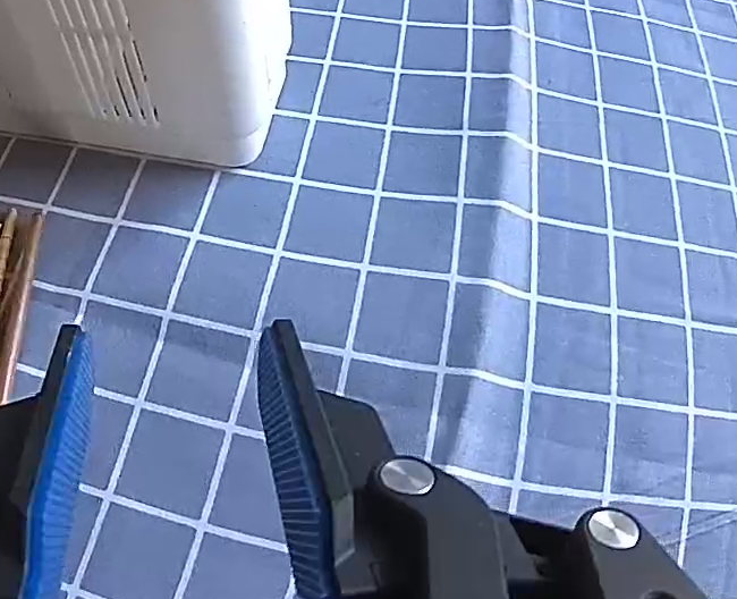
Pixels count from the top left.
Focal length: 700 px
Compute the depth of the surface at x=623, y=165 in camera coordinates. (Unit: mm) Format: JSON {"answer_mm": 230}
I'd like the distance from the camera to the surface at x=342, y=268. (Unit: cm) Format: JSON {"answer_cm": 20.6}
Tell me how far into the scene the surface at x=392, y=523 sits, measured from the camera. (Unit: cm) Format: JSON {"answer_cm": 8.2}
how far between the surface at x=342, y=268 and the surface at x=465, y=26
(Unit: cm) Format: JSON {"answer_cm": 11.7}
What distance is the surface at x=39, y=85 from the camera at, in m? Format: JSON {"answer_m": 0.193}
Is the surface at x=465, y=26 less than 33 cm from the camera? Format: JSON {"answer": true}
